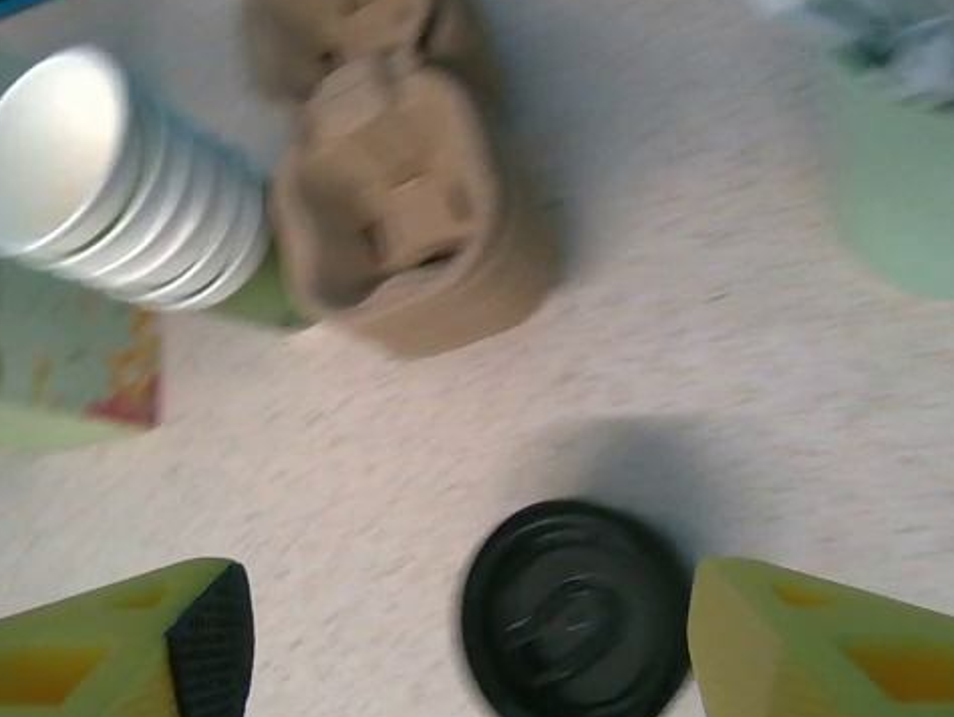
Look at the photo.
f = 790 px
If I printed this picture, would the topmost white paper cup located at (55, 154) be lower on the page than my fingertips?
no

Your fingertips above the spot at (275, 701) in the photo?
yes

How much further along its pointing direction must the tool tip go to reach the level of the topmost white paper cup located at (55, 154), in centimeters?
27.5 centimeters

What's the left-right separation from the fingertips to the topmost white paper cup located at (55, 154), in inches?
7.1 inches to the left

